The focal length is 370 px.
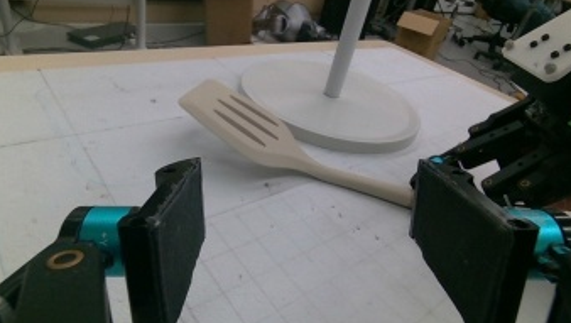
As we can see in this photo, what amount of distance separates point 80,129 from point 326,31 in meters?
2.753

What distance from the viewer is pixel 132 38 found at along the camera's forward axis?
6.820 feet

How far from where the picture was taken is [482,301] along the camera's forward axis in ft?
0.241

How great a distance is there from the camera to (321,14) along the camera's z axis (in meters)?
3.185

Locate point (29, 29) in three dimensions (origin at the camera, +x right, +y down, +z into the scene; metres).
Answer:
(-1.489, -0.767, 2.065)

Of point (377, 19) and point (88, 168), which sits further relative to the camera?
point (377, 19)

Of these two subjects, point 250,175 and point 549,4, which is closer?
point 250,175

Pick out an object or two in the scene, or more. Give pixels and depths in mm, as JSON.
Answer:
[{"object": "spatula", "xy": [254, 131], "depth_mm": 292}]

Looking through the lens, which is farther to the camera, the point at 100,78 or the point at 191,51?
the point at 191,51

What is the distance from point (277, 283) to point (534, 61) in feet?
0.674

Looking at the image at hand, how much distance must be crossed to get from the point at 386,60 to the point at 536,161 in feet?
1.406

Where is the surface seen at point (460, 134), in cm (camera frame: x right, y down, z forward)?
(20.5, -3.2, 43.6)

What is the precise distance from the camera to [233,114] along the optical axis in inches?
11.75

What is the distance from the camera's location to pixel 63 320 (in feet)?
0.160

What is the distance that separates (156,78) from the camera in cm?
39.3

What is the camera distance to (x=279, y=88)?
0.407m

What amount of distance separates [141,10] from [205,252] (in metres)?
1.964

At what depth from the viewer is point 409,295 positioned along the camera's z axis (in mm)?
221
